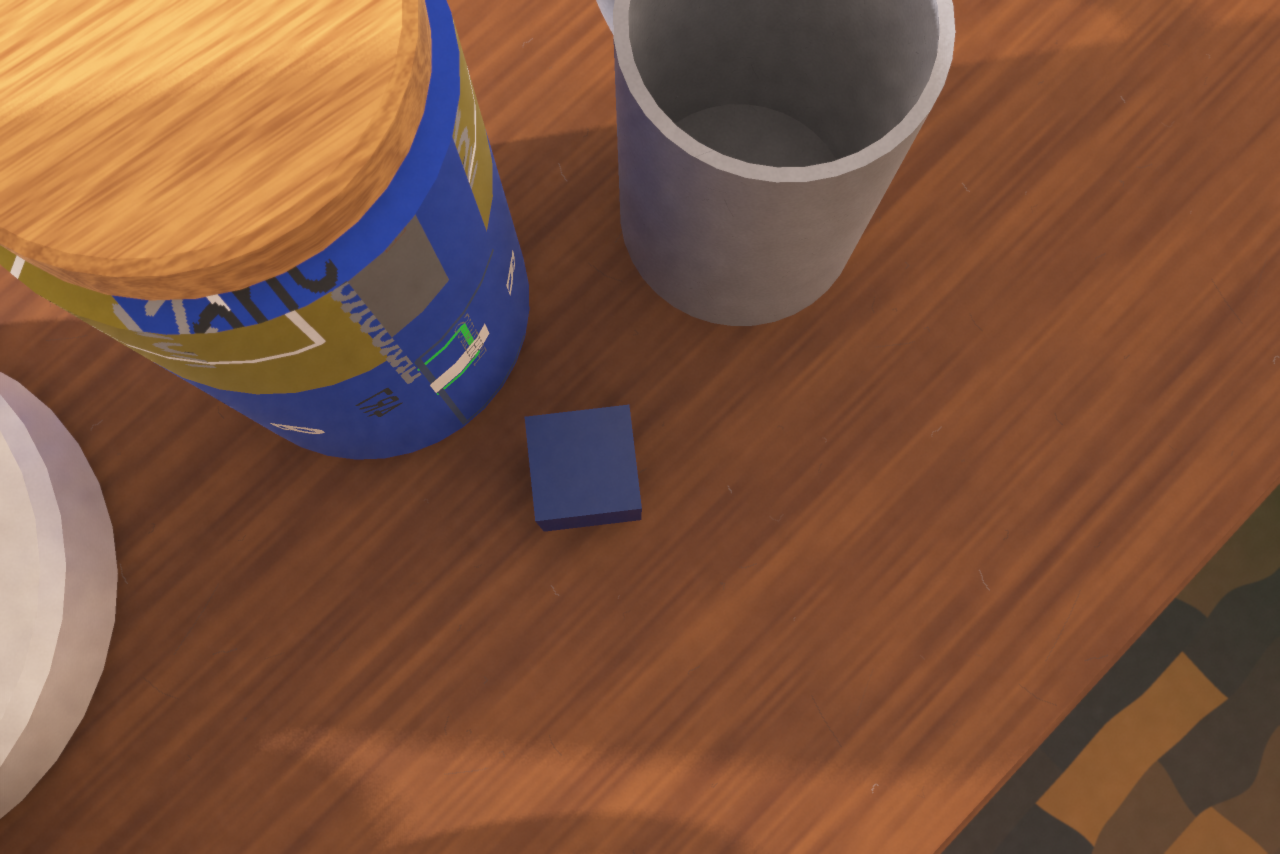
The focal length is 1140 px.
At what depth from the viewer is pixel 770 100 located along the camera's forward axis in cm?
31.3

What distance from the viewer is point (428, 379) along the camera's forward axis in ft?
0.809

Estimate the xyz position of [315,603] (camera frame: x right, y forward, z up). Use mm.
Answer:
(-84, 296, -46)

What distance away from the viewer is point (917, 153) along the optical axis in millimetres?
320

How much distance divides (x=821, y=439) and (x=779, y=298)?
1.63 inches

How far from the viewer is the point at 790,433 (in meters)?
0.305

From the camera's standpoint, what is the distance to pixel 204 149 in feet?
0.531

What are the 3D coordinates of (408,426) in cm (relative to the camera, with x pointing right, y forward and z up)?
(-5.5, 27.1, 0.0)

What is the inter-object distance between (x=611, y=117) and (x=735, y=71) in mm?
40

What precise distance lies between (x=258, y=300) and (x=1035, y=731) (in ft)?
0.720

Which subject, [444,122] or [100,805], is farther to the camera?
[100,805]

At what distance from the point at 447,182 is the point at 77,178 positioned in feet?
0.182

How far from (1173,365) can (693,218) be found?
151mm

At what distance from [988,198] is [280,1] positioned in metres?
0.213

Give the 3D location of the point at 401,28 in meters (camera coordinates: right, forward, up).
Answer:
(-0.035, 0.165, 0.058)

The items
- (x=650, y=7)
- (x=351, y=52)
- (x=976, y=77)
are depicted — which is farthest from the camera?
(x=976, y=77)

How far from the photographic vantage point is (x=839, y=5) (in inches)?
10.18

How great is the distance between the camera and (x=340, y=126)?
16.2 centimetres

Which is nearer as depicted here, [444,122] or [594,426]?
[444,122]

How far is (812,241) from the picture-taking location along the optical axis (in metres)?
0.250

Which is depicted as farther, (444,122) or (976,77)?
(976,77)

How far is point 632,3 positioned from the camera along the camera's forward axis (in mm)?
226

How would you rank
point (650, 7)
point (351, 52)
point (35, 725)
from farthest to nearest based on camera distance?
point (35, 725), point (650, 7), point (351, 52)
